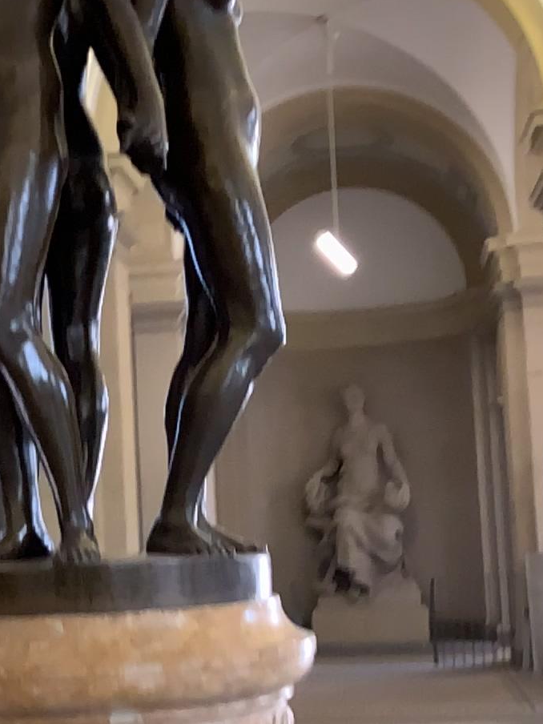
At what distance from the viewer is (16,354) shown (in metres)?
1.45

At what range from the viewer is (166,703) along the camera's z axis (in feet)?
4.52

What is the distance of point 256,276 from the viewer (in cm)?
155

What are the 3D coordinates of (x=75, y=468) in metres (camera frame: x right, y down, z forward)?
(-0.23, 0.12, 1.48)

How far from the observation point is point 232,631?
1416 mm

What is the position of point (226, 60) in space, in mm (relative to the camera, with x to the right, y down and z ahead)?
(-57, -376, 1631)

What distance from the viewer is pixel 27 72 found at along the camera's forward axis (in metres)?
1.48

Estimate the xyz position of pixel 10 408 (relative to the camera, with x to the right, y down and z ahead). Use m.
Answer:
(-0.30, 0.05, 1.46)

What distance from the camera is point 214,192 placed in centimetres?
156

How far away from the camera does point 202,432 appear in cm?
155

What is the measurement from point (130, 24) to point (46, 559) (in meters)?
0.63

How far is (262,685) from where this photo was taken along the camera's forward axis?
1.45m

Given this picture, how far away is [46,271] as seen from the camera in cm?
173
